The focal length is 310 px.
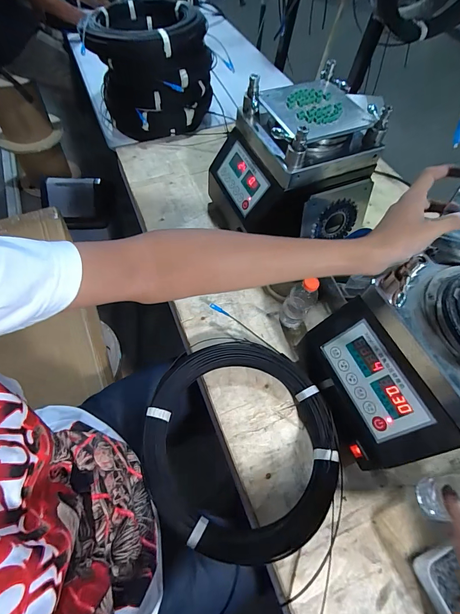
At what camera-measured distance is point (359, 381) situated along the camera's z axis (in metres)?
0.472

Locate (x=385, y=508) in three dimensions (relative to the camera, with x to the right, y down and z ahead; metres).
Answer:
(0.244, 0.315, 0.520)

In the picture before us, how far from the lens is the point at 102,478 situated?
0.425 m

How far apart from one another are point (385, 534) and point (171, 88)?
106.2 centimetres

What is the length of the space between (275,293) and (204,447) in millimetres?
725

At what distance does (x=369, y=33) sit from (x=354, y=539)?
3.960 ft

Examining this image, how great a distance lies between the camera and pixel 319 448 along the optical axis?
512 mm

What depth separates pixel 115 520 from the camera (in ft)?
1.369

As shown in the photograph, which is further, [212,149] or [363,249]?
[212,149]

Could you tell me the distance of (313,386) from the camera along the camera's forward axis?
547mm

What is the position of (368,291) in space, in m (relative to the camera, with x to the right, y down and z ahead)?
(0.196, -0.024, 0.449)

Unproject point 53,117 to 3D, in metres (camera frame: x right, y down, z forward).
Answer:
(-1.077, -1.157, 1.773)

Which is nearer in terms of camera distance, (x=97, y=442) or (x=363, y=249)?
(x=363, y=249)

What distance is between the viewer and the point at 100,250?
0.297 m

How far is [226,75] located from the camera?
3.159 feet

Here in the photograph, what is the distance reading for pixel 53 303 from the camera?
259 millimetres

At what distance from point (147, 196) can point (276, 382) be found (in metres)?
0.594

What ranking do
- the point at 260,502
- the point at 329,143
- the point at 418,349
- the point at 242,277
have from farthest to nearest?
1. the point at 329,143
2. the point at 260,502
3. the point at 418,349
4. the point at 242,277

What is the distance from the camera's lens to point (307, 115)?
0.547m

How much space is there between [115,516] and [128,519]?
2.0 cm

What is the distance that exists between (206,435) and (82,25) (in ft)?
4.241

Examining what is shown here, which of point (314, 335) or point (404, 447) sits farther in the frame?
point (314, 335)

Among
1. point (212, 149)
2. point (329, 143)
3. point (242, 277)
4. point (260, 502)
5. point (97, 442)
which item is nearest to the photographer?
point (242, 277)
